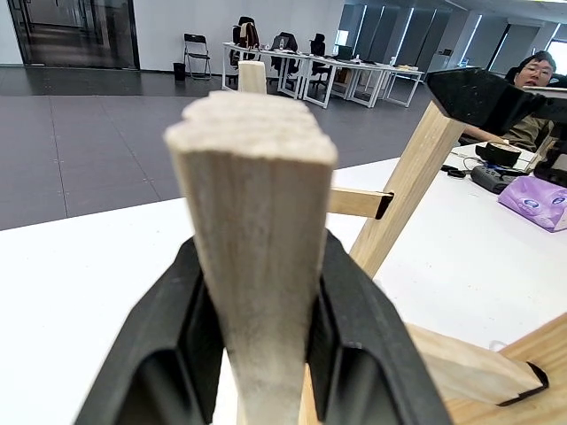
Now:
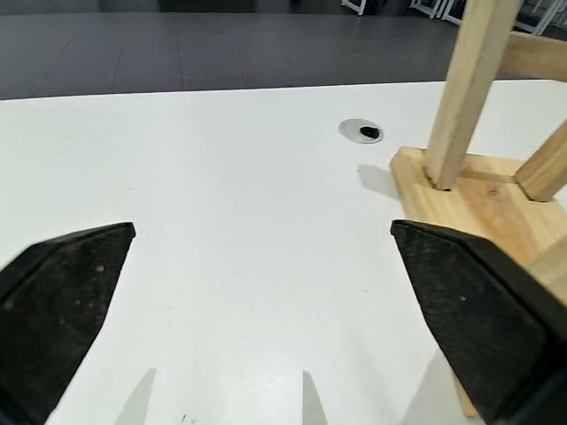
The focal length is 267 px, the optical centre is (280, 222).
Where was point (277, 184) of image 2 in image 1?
hidden
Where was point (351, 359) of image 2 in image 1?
out of view
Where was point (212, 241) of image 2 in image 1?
out of view
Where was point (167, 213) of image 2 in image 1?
out of view
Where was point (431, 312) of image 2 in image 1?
on the gripper
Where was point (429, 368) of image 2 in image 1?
out of view
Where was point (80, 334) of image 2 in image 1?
on the gripper
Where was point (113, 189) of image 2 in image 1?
out of view
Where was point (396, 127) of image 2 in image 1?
hidden
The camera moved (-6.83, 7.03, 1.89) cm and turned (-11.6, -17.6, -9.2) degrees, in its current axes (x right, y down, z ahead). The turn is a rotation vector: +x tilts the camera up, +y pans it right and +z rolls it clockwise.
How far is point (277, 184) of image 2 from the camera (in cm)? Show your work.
Same point in image 1: hidden, so can't triangulate
Estimated depth ≈ 28.7 cm
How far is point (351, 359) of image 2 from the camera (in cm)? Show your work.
Same point in image 1: out of view, so can't triangulate
Estimated depth ≈ 17.3 cm
